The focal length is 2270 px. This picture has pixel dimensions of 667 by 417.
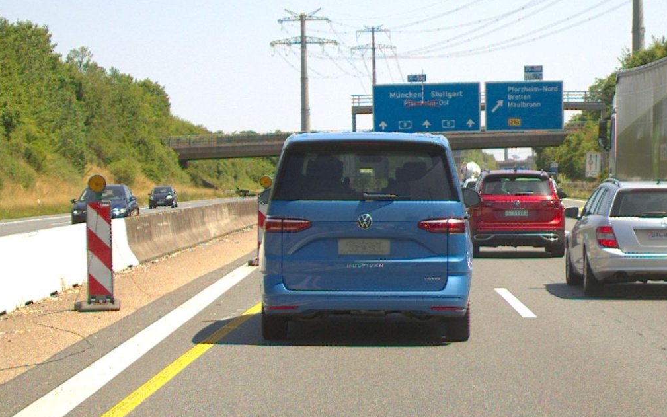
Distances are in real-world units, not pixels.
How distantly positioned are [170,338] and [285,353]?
72.7 inches

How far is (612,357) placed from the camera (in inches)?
732

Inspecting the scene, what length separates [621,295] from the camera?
27.7 meters

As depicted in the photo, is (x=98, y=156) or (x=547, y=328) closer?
(x=547, y=328)

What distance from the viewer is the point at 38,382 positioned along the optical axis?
1622 cm

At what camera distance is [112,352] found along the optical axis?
1888 cm

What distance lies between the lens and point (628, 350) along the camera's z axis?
19.4 m

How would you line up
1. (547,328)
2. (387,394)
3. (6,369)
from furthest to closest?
(547,328) → (6,369) → (387,394)

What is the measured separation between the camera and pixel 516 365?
17.9 meters

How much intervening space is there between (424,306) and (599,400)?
14.7ft

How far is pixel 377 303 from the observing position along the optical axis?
1943cm

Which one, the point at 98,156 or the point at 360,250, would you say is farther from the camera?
the point at 98,156

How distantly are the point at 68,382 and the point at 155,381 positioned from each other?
0.62 metres

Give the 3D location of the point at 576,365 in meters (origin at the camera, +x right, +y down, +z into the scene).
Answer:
(1.92, 1.24, 17.89)

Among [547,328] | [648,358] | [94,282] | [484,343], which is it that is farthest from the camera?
[94,282]

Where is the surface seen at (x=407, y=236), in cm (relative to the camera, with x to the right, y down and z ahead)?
(64, 24, 1953)

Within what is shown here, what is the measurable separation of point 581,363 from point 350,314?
3179 mm

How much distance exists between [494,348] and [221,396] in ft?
15.9

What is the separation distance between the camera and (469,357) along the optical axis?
1867cm

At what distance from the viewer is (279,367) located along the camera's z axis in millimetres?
17691

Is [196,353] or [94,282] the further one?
[94,282]

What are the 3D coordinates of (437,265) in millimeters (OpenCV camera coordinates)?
(895, 495, 19540)

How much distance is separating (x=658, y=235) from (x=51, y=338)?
9.05 m
